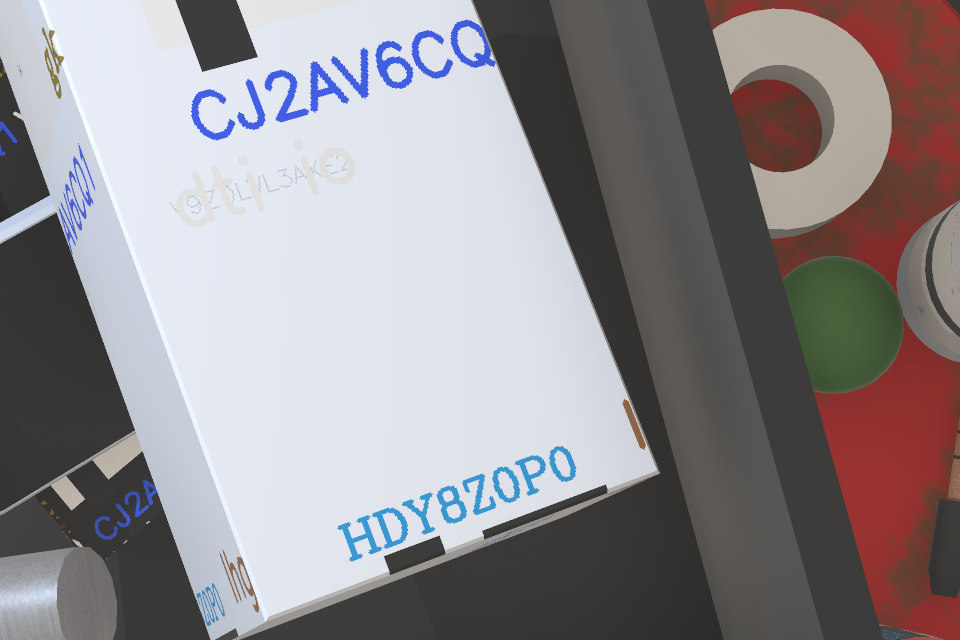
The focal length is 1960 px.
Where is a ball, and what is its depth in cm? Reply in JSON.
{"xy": [844, 322], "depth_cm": 54.6}
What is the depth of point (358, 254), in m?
0.432
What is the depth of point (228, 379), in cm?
41.7
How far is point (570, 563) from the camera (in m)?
0.575
